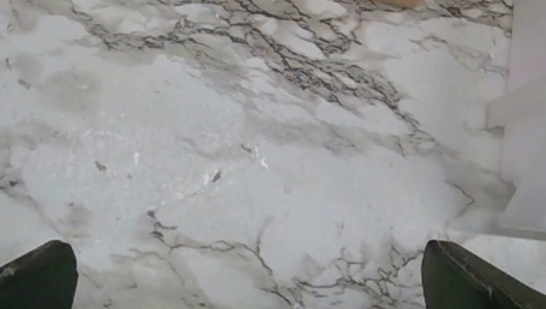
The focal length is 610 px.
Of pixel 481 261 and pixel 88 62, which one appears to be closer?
pixel 481 261

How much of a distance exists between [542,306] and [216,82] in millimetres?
224

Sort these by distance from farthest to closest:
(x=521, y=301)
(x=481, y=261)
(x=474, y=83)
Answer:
(x=474, y=83) → (x=481, y=261) → (x=521, y=301)

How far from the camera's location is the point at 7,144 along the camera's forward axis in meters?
0.290

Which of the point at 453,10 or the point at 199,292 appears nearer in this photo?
the point at 199,292

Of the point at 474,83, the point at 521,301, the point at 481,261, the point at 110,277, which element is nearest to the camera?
the point at 521,301

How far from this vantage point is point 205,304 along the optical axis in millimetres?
287

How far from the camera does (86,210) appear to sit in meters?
0.289

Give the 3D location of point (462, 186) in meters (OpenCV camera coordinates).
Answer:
(0.095, 0.016, 0.304)

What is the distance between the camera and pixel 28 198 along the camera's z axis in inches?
11.32

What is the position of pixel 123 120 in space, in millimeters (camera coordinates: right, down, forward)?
(-72, -16, 296)

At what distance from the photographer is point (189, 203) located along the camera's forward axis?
293mm

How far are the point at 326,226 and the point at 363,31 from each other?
0.100 metres

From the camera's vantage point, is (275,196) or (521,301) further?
(275,196)

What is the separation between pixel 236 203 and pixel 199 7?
9.9cm

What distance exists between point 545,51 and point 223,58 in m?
0.147

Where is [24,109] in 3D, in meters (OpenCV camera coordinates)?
(-0.118, -0.021, 0.293)

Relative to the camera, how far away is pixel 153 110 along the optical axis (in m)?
0.298

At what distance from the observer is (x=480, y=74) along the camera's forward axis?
1.028 ft

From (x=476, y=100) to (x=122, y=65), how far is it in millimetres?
178

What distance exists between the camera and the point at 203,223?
0.292 metres

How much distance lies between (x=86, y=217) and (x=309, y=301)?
0.113m

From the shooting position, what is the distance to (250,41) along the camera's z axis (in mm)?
306
